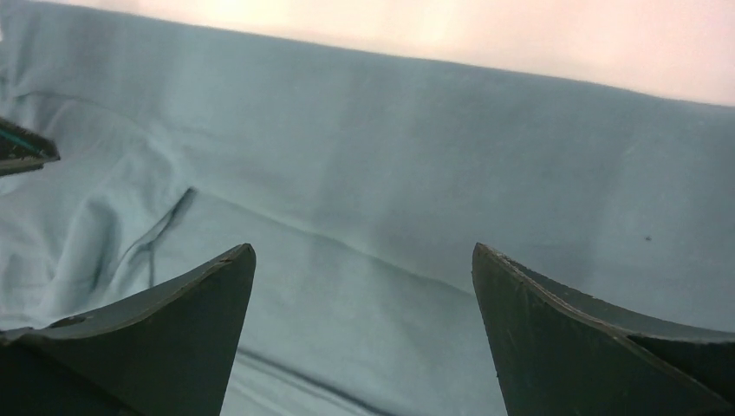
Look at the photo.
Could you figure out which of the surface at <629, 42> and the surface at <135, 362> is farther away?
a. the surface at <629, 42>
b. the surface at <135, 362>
a

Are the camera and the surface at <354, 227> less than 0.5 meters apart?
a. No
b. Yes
b

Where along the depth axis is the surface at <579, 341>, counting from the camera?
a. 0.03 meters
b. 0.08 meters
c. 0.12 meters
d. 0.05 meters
b

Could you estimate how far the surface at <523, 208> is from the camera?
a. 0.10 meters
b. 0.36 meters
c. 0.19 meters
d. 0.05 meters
c

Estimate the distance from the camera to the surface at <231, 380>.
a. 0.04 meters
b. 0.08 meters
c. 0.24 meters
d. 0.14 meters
c

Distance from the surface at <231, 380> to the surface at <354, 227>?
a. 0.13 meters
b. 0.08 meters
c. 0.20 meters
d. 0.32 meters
a

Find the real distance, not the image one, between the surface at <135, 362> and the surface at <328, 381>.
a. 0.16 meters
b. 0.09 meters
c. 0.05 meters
a

